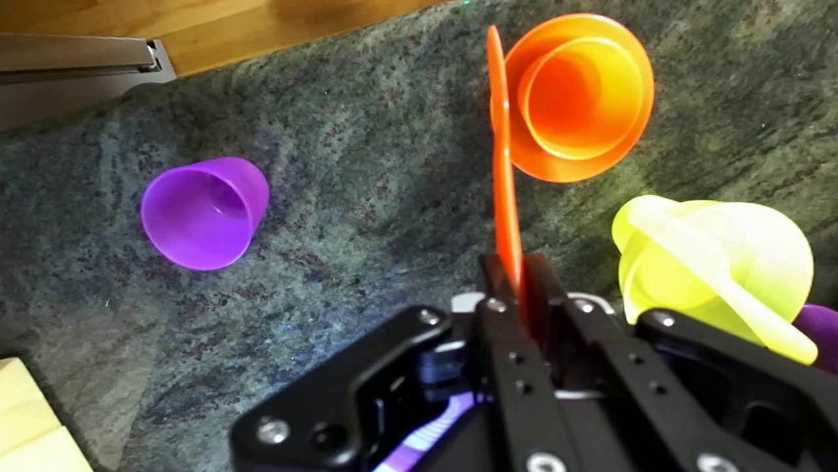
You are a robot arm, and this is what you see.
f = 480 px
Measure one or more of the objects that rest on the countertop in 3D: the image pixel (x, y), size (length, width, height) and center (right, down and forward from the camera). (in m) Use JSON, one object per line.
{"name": "purple plastic cup", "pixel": [204, 216], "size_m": [0.079, 0.075, 0.084], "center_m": [-0.160, -0.026, 0.381]}

